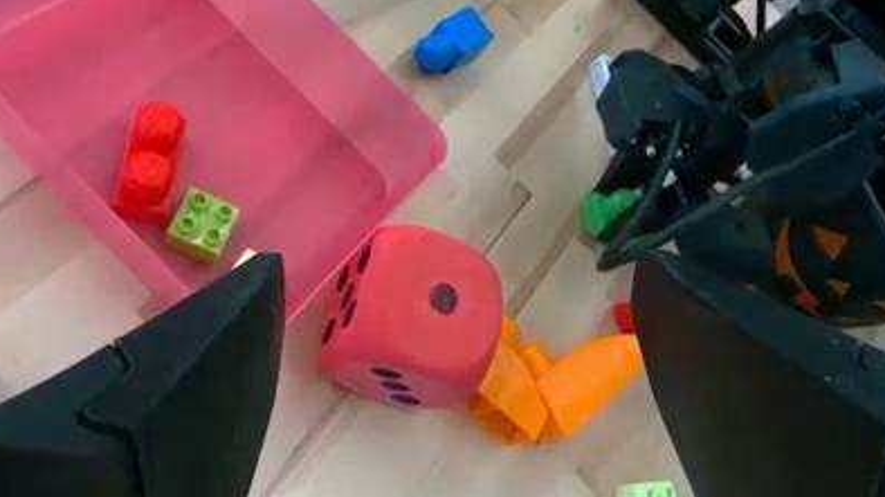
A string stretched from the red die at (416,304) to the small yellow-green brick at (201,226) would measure thirteen centimetres.
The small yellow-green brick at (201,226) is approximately three centimetres in width.
